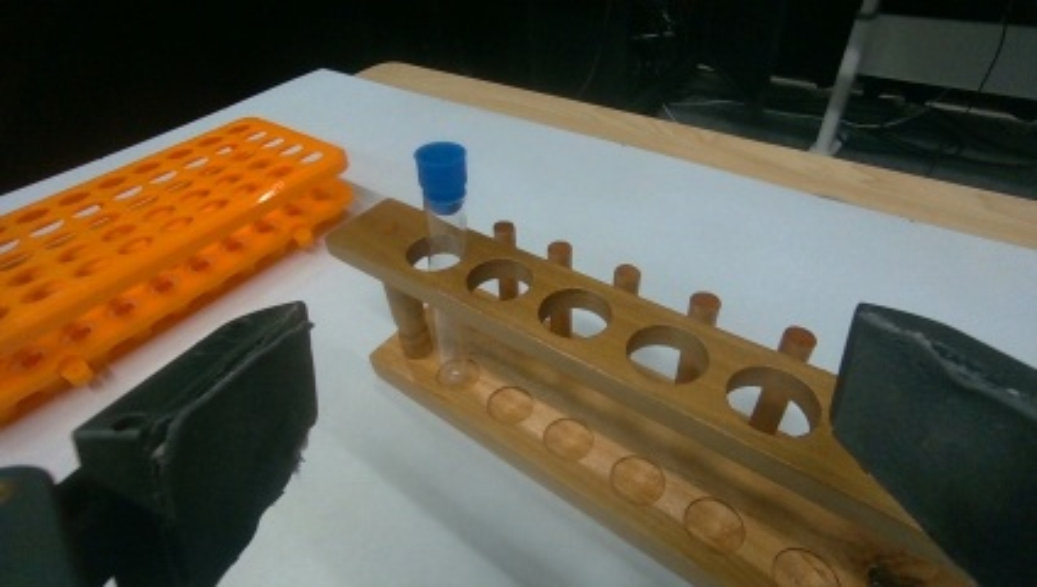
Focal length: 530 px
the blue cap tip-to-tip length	22 millimeters
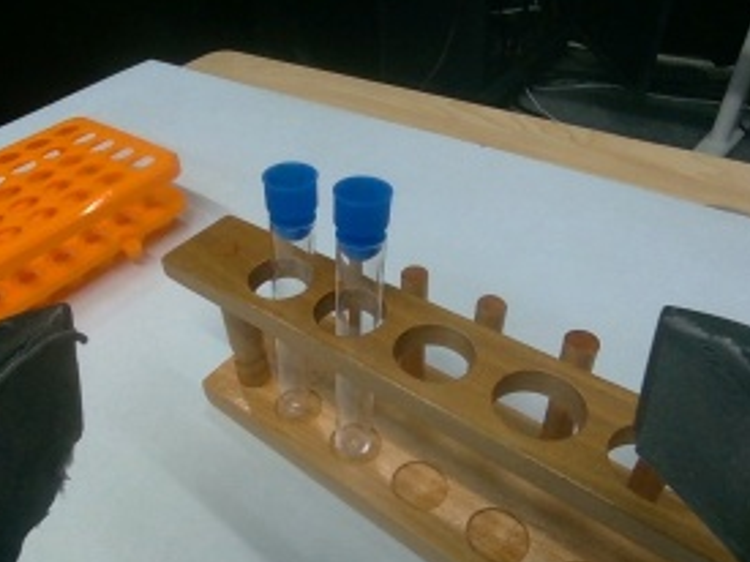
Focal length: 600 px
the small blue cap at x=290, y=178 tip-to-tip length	23 millimeters
